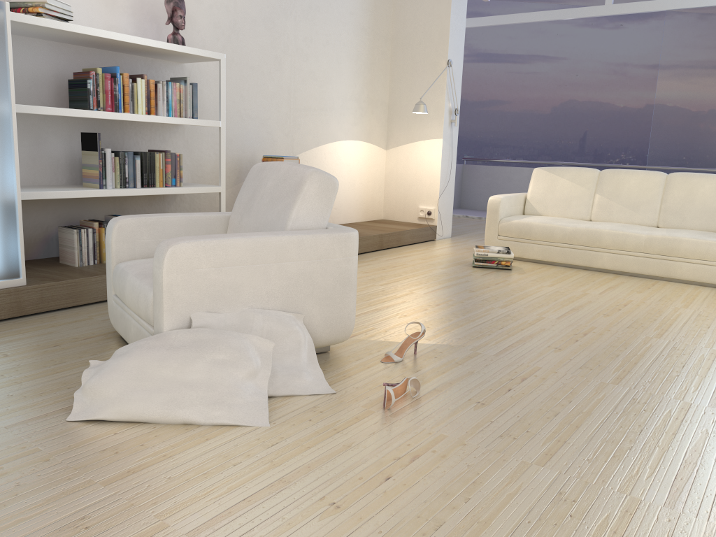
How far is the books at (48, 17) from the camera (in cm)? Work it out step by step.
Edges: (23, 13), (70, 22)
Actual size ~ 27.3 cm
Apparent size = sqrt((70 - 23)**2 + (22 - 13)**2) = 48 px
Focal length ~ 620 px
Depth = focal length * actual size / apparent size = 620 * 27.3 / 48 = 352.6 cm
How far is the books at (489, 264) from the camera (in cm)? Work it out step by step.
Edges: (472, 263), (511, 265)
Actual size ~ 33.3 cm
Apparent size = sqrt((511 - 472)**2 + (265 - 263)**2) = 39 px
Depth = focal length * actual size / apparent size = 620 * 33.3 / 39 = 529.4 cm
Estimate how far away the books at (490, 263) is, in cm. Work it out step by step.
Edges: (473, 262), (511, 265)
Actual size ~ 32.7 cm
Apparent size = sqrt((511 - 473)**2 + (265 - 262)**2) = 38 px
Depth = focal length * actual size / apparent size = 620 * 32.7 / 38 = 533.5 cm
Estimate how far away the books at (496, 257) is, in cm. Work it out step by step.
Edges: (473, 257), (513, 257)
Actual size ~ 34.2 cm
Apparent size = 513 - 473 = 40 px
Depth = focal length * actual size / apparent size = 620 * 34.2 / 40 = 530.1 cm
